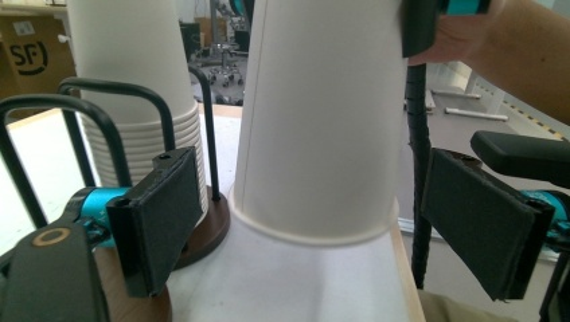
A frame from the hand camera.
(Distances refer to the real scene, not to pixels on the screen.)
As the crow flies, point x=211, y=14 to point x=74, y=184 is 3.946 m.
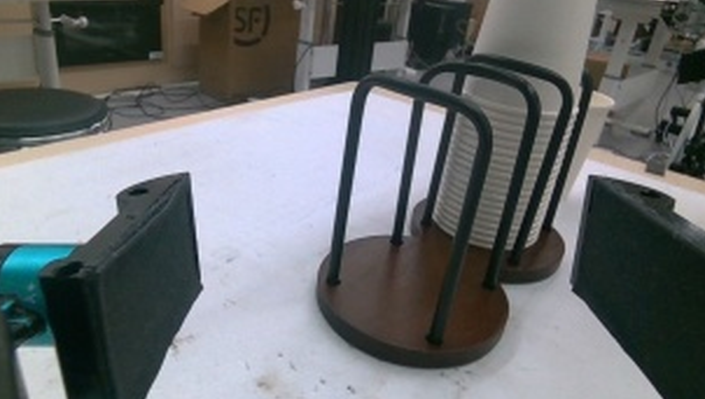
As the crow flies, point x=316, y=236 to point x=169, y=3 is 2.783 m.
